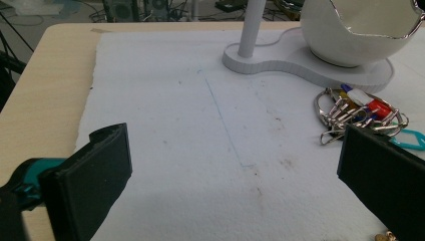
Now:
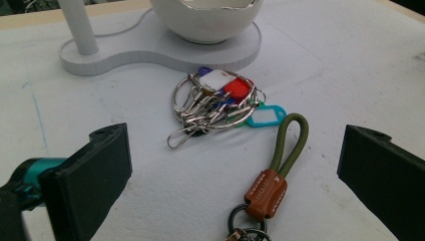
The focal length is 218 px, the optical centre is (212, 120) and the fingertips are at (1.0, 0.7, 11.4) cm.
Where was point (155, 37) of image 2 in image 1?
[294, 53]
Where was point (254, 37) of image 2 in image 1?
[385, 68]
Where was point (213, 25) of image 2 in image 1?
[357, 50]
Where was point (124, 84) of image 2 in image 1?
[272, 86]
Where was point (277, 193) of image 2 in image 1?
out of view
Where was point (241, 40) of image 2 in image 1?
[372, 68]
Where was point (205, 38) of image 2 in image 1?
[344, 61]
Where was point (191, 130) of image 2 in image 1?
[339, 133]
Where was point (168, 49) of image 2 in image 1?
[310, 65]
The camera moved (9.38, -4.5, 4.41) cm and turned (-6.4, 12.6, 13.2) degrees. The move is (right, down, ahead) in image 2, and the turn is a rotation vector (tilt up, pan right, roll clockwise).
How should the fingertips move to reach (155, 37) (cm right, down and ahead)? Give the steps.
Same point in image 1: (294, 53)
Lens distortion: small
Without the rotation = (294, 53) rotated by (6.4, -12.6, -13.2) degrees = (226, 18)
Parallax in x = 226 - 155 = 71 px
Pixels from centre = 226 - 212 = 14 px
Depth = (focal length · move right - pixels from centre · move ahead) / parallax = (218 · 9.38 - 14 · 4.41) / 71 = (2044.84 - 61.74) / 71 = 1983.1 / 71 = 27.9 cm
Right of the camera = (x - centre x) · depth / focal length = (155 - 212) · 27.9 / 218 = -7.3 cm
Down from the camera = (y - centre y) · depth / focal length = (37 - 120) · 27.9 / 218 = -10.6 cm
Offset = (right, down, depth) - fingertips = (-7.3, -10.6, 27.9) - (1.0, 0.7, 11.4) = (-8.3, -11.3, 16.5) cm
Is that point where the fingertips would close? no
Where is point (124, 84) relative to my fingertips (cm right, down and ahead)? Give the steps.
Same point in image 1: (272, 86)
Lens distortion: small
Without the rotation = (272, 86) rotated by (6.4, -12.6, -13.2) degrees = (212, 55)
Parallax in x = 212 - 124 = 88 px
Pixels from centre = 212 - 212 = 0 px
Depth = (focal length · move right - pixels from centre · move ahead) / parallax = (218 · 9.38 - 0 · 4.41) / 88 = (2044.84 - 0) / 88 = 2044.84 / 88 = 23.2 cm
Right of the camera = (x - centre x) · depth / focal length = (124 - 212) · 23.2 / 218 = -9.4 cm
Down from the camera = (y - centre y) · depth / focal length = (84 - 120) · 23.2 / 218 = -3.8 cm
Offset = (right, down, depth) - fingertips = (-9.4, -3.8, 23.2) - (1.0, 0.7, 11.4) = (-10.4, -4.5, 11.8) cm
Is that point where the fingertips would close? no
